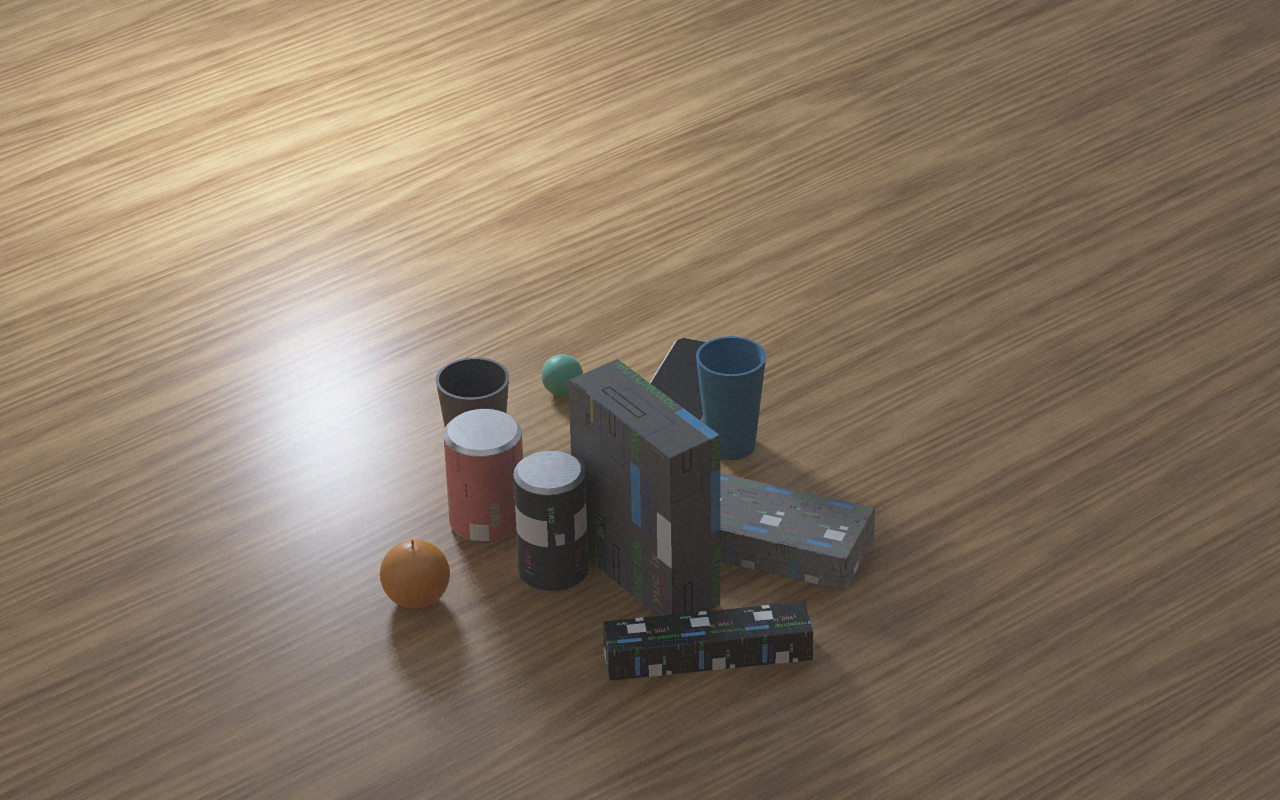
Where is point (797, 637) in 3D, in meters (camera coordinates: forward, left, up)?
(2.769, -0.142, -0.214)

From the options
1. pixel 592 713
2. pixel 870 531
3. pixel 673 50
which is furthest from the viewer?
pixel 673 50

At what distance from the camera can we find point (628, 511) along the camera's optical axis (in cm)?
281.3

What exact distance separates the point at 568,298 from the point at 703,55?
550 millimetres

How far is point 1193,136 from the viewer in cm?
353.4

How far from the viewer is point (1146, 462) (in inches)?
119.07

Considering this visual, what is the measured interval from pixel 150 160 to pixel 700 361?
2.815 feet

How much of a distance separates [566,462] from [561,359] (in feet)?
0.963

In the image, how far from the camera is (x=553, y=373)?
10.192 ft

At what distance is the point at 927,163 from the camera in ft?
11.467

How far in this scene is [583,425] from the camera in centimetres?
282.3

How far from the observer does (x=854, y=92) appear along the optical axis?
3.630 metres

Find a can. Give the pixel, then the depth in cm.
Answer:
(482, 473), 288.5 cm

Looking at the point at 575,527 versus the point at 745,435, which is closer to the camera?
the point at 575,527

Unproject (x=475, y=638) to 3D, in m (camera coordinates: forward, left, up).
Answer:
(2.822, 0.151, -0.219)

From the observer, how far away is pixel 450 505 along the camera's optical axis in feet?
9.625

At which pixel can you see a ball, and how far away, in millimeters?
(560, 373), 3105 millimeters

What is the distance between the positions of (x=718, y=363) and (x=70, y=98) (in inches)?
40.44

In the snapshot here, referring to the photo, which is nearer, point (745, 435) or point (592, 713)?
point (592, 713)
